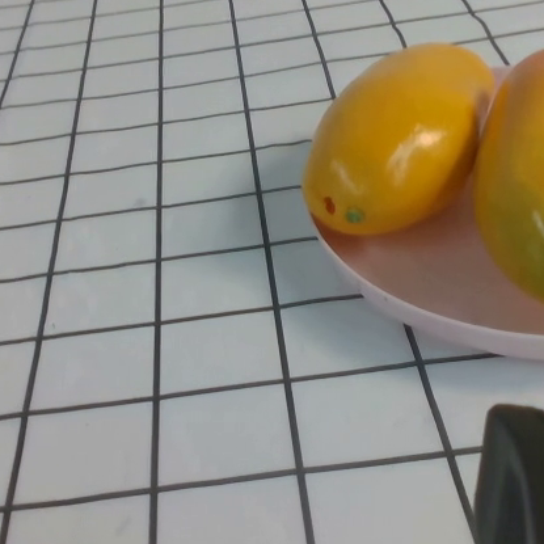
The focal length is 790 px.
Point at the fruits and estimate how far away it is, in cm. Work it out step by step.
Location: (401, 135)
Endpoints: (323, 117), (469, 160)
Apparent span = √((469 − 323)² + (160 − 117)²) = 152 px
Actual span ≈ 6.0 cm
Distance = focal length × actual span ÷ apparent span = 790 × 6.0 ÷ 152 = 31.2 cm
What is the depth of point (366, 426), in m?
0.27
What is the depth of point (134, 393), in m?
0.29
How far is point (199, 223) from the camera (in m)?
0.37
